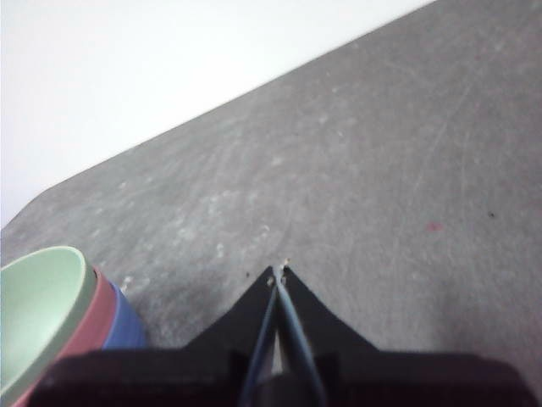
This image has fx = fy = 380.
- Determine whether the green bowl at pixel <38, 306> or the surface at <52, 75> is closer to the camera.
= green bowl at pixel <38, 306>
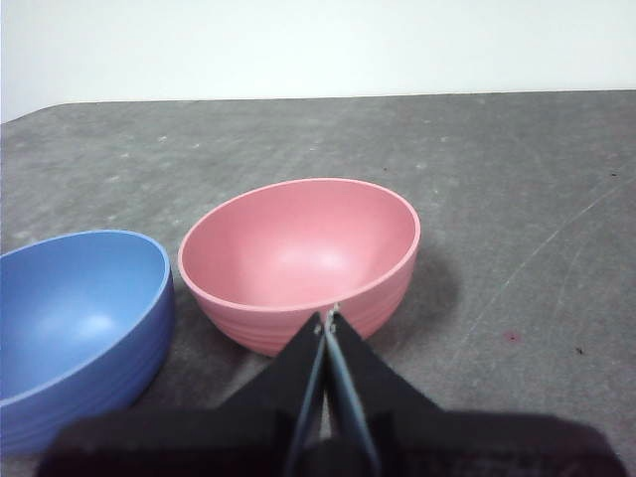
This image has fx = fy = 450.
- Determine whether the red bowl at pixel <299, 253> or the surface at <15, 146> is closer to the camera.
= red bowl at pixel <299, 253>
